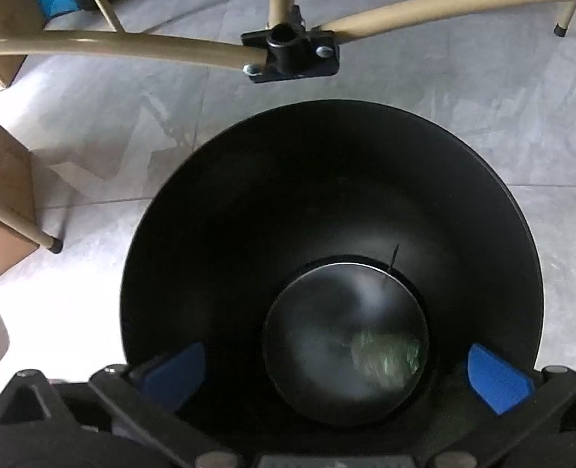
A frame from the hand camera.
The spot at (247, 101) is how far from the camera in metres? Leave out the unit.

0.585

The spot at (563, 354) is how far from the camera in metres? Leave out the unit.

0.385

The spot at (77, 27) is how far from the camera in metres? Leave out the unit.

0.765

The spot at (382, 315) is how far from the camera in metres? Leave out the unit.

0.435

